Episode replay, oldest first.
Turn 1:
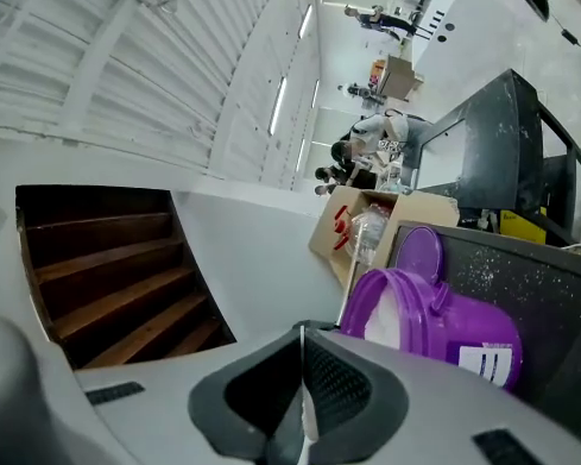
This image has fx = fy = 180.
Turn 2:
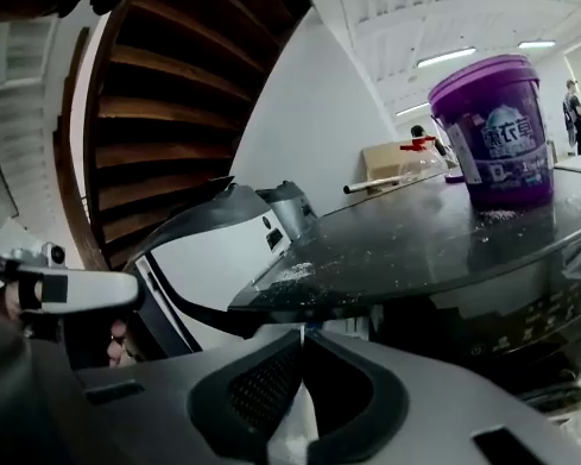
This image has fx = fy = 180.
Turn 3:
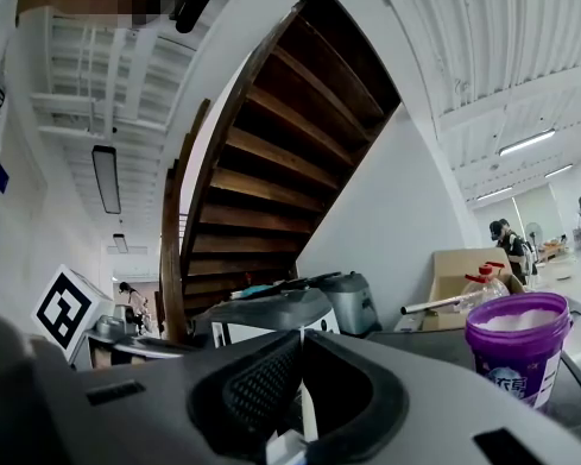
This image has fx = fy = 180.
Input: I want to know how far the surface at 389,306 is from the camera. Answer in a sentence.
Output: It's about 1.41 metres away.
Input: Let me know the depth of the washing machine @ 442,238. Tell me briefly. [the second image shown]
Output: About 0.16 metres.
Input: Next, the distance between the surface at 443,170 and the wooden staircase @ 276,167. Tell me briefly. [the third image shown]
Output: Somewhere around 1.52 metres.
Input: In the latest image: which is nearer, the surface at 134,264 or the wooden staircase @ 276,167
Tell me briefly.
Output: the wooden staircase @ 276,167
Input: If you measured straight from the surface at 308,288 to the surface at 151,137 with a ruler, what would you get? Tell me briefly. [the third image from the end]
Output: 1.91 metres
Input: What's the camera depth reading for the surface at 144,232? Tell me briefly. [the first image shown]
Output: Looks like 1.22 metres.
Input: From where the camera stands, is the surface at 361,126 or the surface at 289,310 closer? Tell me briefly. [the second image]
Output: The surface at 289,310, I think.
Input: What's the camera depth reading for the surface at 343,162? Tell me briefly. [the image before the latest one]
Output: Roughly 1.43 metres.
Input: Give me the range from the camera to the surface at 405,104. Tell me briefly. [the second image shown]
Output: Approximately 3.88 metres.
